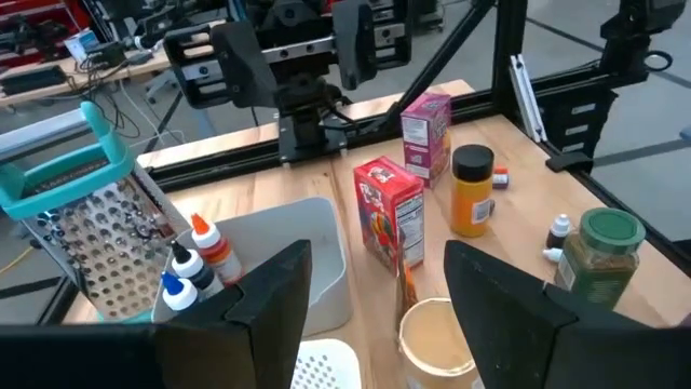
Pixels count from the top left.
Looking through the camera, the spot at (147, 55) is about 1.754 meters away.
From the viewpoint of this photo, the spot at (573, 232) is 0.316 meters away.
The spot at (427, 269) lies at roughly 0.418 meters from the camera.
Comparing the spot at (257, 133) with the spot at (404, 208), the object at greater depth is the spot at (257, 133).
In camera coordinates, the spot at (14, 197) has a depth of 0.328 meters.
The camera is separated from the spot at (125, 205) by 0.374 meters.
